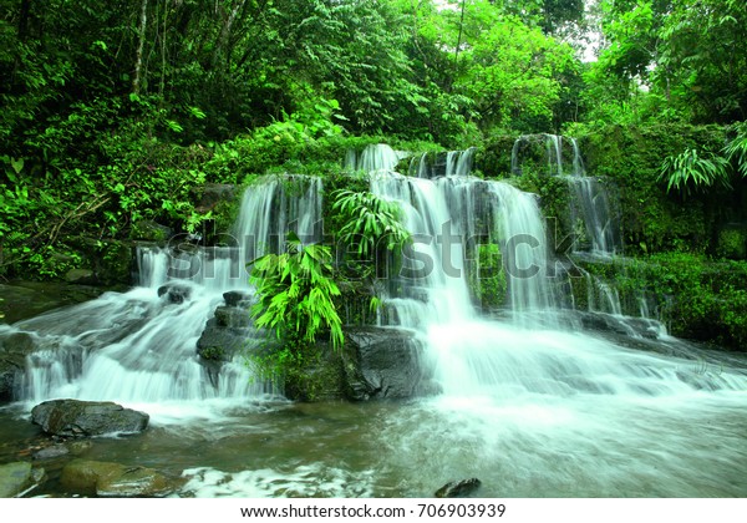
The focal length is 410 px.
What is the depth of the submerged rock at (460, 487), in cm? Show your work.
Endpoints: (434, 493), (481, 485)
Real size ≈ 32.2 cm
Apparent size = √((481 - 434)² + (493 - 485)²) = 48 px
Depth = focal length · real size / apparent size = 410 · 32.2 / 48 = 275.0 cm
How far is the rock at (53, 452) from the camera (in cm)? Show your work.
Endpoints: (33, 455), (68, 448)
Real size ≈ 27.2 cm
Apparent size = √((68 - 33)² + (455 - 448)²) = 36 px
Depth = focal length · real size / apparent size = 410 · 27.2 / 36 = 309.8 cm
